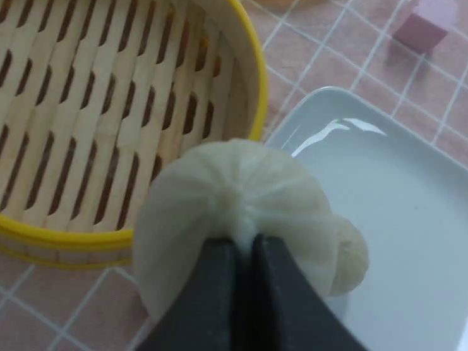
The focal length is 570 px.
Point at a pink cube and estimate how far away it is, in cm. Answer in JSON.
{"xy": [429, 23], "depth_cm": 45.4}
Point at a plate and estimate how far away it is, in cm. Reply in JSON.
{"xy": [456, 291], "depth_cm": 40.2}
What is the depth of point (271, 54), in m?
0.448
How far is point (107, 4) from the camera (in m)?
0.416
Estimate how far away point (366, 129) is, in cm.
44.0
